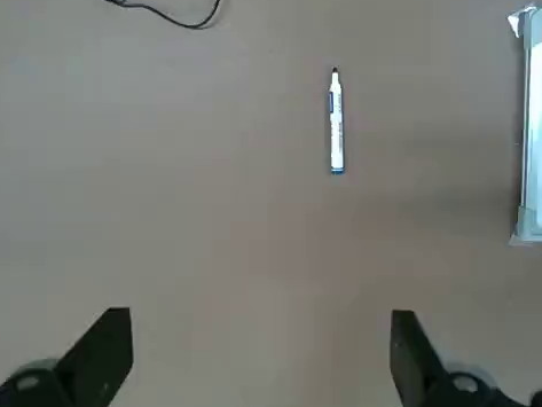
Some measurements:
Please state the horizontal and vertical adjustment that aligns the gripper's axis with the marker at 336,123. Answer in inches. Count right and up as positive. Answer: [2.5, 2.4]
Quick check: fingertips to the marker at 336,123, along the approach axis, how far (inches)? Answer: 17.0
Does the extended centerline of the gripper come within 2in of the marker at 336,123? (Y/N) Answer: N
